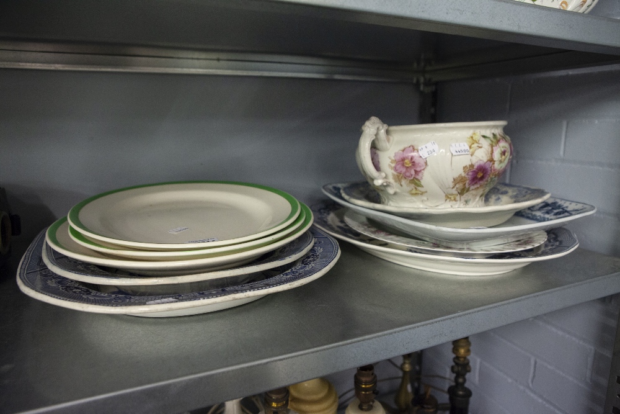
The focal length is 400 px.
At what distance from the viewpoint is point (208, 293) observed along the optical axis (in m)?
0.36

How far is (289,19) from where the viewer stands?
2.04ft

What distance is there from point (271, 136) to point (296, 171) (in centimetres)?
8

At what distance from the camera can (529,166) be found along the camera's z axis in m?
0.73

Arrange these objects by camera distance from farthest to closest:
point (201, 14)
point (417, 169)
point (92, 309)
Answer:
point (201, 14), point (417, 169), point (92, 309)

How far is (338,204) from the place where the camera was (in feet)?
2.35

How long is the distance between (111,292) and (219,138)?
1.31 ft

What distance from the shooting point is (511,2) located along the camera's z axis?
0.38 m

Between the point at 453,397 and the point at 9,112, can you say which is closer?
the point at 9,112

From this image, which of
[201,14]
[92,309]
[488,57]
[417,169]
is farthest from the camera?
[488,57]

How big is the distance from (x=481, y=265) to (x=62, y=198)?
62 centimetres

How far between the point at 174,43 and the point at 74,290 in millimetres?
444

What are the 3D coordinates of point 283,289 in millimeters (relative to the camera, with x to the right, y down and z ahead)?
(-24, 74, 363)

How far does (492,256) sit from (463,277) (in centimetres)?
4

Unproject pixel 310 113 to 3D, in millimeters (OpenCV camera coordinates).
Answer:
(2, -180, 784)

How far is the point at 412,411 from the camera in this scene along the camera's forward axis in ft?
2.81

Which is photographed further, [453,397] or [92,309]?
[453,397]

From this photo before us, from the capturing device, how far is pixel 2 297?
0.45 metres

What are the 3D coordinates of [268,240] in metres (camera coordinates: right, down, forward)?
(-0.04, 0.03, 0.39)

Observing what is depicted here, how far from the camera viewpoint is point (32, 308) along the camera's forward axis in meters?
0.43

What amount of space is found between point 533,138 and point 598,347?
1.17 ft

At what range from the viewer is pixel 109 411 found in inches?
11.5
